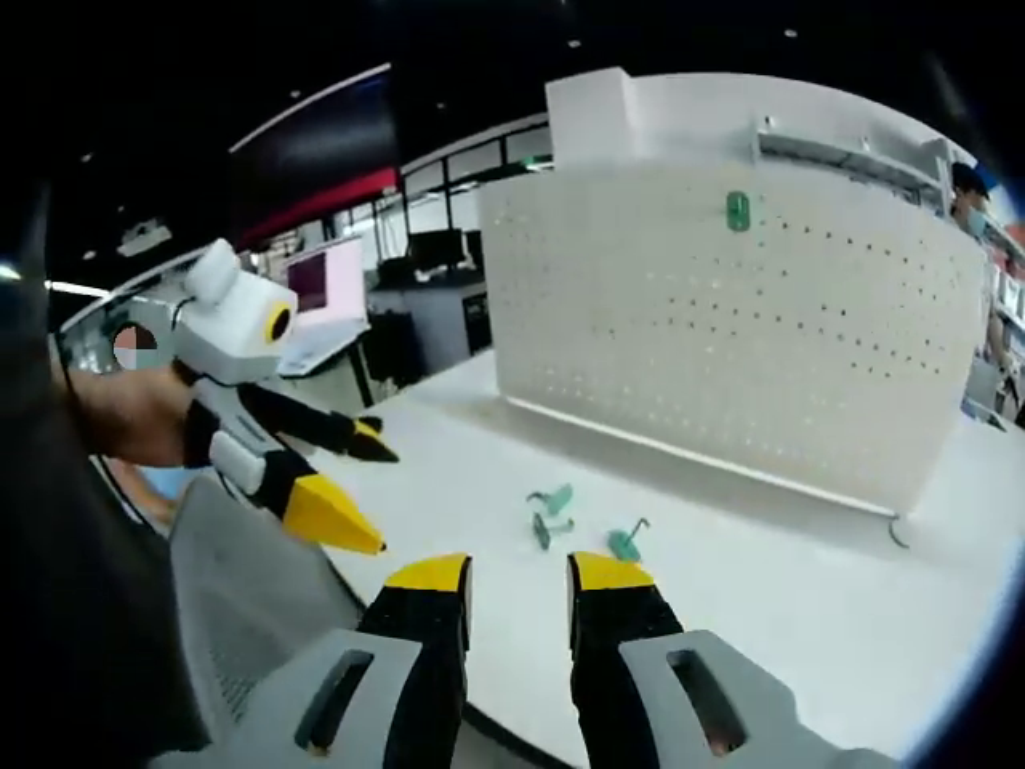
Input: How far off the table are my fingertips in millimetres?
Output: Around 171mm
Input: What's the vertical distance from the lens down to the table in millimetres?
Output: Around 278mm
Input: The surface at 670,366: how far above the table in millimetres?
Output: Around 123mm
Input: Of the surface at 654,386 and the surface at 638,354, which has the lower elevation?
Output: The surface at 654,386
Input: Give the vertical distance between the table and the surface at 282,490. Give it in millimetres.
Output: Around 198mm
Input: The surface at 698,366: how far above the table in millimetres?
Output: Around 130mm
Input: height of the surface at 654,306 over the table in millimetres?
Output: Around 194mm
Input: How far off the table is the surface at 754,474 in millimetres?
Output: Around 0mm
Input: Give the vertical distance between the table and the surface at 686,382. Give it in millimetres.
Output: Around 106mm
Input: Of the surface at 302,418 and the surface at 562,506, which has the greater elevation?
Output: The surface at 302,418
